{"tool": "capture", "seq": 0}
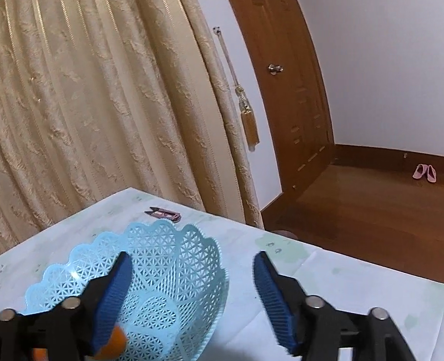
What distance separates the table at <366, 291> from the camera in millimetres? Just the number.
158
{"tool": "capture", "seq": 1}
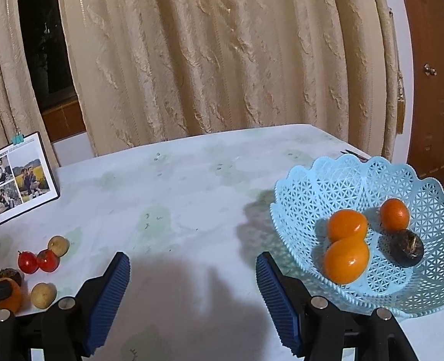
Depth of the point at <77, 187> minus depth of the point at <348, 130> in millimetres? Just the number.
-435
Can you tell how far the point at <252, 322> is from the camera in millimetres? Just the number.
154
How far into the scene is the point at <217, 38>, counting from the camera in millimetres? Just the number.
644
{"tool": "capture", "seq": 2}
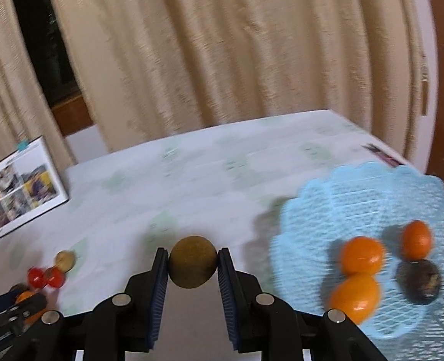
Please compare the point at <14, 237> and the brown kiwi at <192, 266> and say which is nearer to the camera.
brown kiwi at <192, 266>
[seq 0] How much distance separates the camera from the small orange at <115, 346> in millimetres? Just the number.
141
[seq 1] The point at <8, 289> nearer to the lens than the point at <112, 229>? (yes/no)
Yes
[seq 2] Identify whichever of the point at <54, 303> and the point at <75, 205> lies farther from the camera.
point at <75, 205>
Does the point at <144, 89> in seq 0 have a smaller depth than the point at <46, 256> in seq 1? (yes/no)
No
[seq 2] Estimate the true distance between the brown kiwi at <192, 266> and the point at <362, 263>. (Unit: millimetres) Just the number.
136
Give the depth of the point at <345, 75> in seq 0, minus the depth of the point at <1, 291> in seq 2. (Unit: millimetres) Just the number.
1587
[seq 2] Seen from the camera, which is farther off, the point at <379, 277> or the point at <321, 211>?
point at <321, 211>
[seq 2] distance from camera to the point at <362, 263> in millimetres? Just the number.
155
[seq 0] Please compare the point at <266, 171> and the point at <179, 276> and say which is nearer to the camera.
point at <179, 276>
